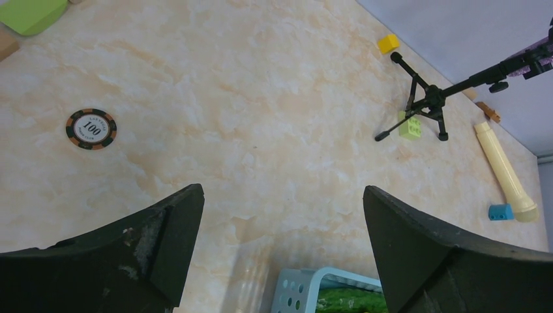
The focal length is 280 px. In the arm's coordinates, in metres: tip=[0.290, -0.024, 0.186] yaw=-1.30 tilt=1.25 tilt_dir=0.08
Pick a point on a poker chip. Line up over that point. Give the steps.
Poker chip: at (90, 127)
Where the gripper would land: (197, 222)
Gap right in the image ≈ -0.108 m
Gap up in the image ≈ 0.079 m
Image right, in the arm's axes = (cos(yaw), sin(yaw)) = (cos(-1.30), sin(-1.30)) = (0.267, -0.964)
Image up, in the arm's axes = (-sin(yaw), cos(yaw)) = (0.964, 0.267)
Move = gap right · image right + gap up · image up = -0.108 · (0.267, -0.964) + 0.079 · (0.964, 0.267) = (0.047, 0.125) m
Target = tip + move = (0.290, -0.024) + (0.047, 0.125) = (0.337, 0.101) m
Distance to move = √(0.047² + 0.125²) = 0.134 m
Lined up already (within 0.02 m)? 0.134 ≥ 0.02, so no
